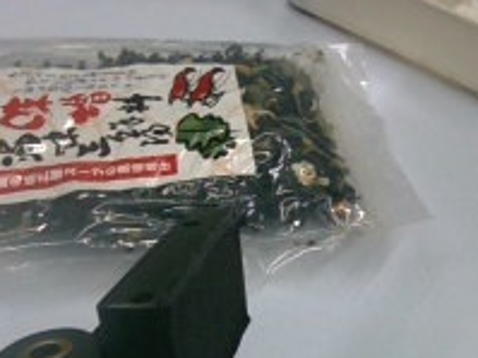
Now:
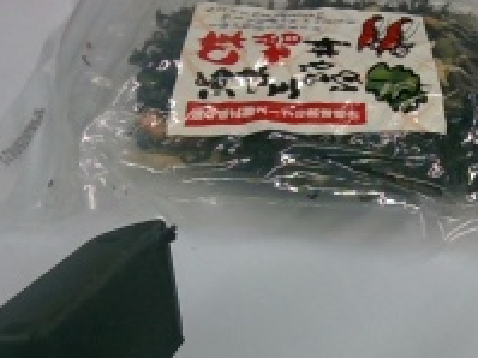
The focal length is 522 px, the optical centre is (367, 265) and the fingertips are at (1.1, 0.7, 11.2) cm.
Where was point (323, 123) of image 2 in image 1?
[134, 178]
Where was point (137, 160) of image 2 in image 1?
out of view
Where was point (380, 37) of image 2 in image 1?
[191, 88]
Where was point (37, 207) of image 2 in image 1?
out of view
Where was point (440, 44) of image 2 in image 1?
[251, 90]
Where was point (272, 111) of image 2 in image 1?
[81, 171]
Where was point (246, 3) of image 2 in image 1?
[54, 65]
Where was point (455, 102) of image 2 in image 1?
[263, 143]
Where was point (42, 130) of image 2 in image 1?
out of view
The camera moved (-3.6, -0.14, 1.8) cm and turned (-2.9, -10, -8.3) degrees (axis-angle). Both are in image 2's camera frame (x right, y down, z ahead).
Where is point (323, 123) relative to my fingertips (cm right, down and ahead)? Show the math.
Match in image 1: (134, 178)
Lens distortion: small
Without the rotation = (134, 178) rotated by (2.9, 10, 8.3) degrees = (250, 131)
Shift in x = 250 - 323 = -73 px
Pixels from centre = 250 - 367 = -117 px
Depth = (focal length · move right - pixels from centre · move ahead) / shift = (522 · (-3.6) - (-117) · 1.8) / (-73) = (-1879.2 - (-210.6)) / (-73) = -1668.6 / (-73) = 22.9 cm
Right of the camera = (x - centre x) · depth / focal length = (323 - 367) · 22.9 / 522 = -1.9 cm
Down from the camera = (y - centre y) · depth / focal length = (123 - 265) · 22.9 / 522 = -6.2 cm
Offset = (right, down, depth) - fingertips = (-1.9, -6.2, 22.9) - (1.1, 0.7, 11.2) = (-3.0, -6.9, 11.7) cm
Would the fingertips close on that exact spot? no
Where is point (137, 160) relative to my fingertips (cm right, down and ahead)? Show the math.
Match in image 1: out of view, so can't triangulate
Estimated depth ≈ 21.3 cm
Right of the camera = (x - centre x) · depth / focal length = (137 - 367) · 21.3 / 522 = -9.4 cm
Down from the camera = (y - centre y) · depth / focal length = (160 - 265) · 21.3 / 522 = -4.3 cm
Offset = (right, down, depth) - fingertips = (-9.4, -4.3, 21.3) - (1.1, 0.7, 11.2) = (-10.5, -5.0, 10.1) cm
Would the fingertips close on that exact spot? no
